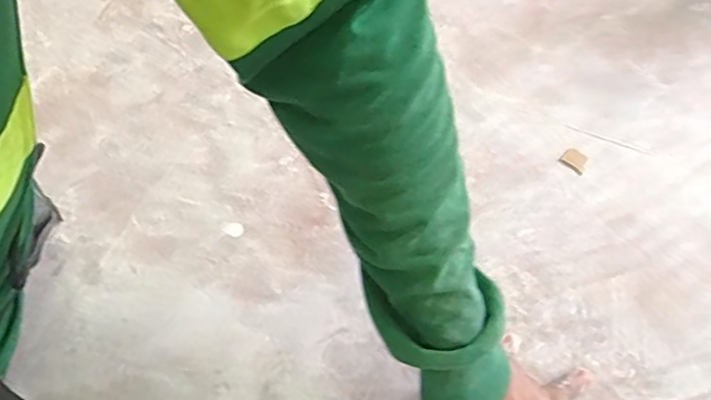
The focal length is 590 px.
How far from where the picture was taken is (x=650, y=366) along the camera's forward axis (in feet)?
1.685

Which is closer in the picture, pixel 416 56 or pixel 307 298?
pixel 416 56

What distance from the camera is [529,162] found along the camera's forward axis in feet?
2.094

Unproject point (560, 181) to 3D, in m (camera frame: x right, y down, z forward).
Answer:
(0.216, -0.019, 0.624)

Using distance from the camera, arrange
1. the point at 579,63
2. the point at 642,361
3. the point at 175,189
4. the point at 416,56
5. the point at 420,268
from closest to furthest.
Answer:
1. the point at 416,56
2. the point at 420,268
3. the point at 642,361
4. the point at 175,189
5. the point at 579,63

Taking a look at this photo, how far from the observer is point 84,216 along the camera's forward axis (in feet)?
1.975

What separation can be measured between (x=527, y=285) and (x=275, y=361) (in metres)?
0.244

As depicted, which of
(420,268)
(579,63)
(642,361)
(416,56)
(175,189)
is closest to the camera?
(416,56)

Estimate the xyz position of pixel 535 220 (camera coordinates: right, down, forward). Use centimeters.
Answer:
(18.1, 2.0, 59.7)

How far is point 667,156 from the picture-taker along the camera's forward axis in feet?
2.123

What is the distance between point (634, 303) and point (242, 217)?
0.385 metres

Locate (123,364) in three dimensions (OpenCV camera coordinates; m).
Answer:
(-0.203, 0.143, 0.517)

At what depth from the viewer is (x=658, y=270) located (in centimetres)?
56.9

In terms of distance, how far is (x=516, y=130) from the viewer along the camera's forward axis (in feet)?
2.182

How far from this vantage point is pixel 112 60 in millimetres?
732

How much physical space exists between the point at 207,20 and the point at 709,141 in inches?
23.89

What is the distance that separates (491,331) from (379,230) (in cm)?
9.7

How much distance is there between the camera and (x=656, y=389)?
1.647 ft

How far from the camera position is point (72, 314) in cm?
54.5

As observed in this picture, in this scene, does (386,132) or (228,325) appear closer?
(386,132)

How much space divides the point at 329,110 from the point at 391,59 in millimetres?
40

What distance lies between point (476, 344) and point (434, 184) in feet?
0.340

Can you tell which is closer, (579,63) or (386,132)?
(386,132)
